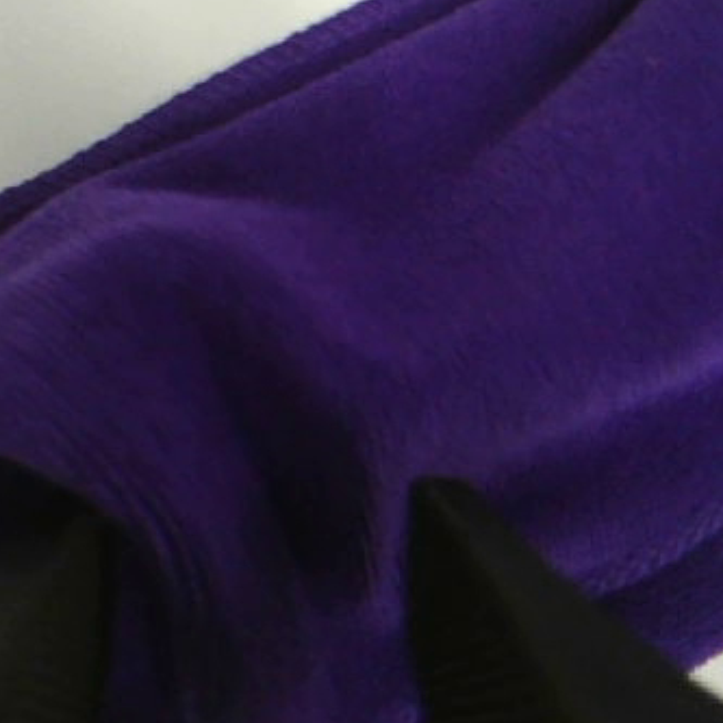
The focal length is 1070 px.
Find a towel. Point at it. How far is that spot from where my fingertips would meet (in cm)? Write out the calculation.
Where the fingertips would meet: pixel (255, 559), depth ~ 12.1 cm
Towel: pixel (478, 305), depth ~ 14.3 cm
Ahead = object depth - fingertip depth = 14.3 - 12.1 = 2.2 cm
Right of the fingertips ~ 3.0 cm
Down from the fingertips ~ -2.8 cm
Total distance = sqrt(ahead**2 + right**2 + down**2) = sqrt(2.2**2 + 3.0**2 + (-2.8)**2) = 4.7 cm
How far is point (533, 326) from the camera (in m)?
0.143
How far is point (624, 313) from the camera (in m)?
0.146
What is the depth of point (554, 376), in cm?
14.2
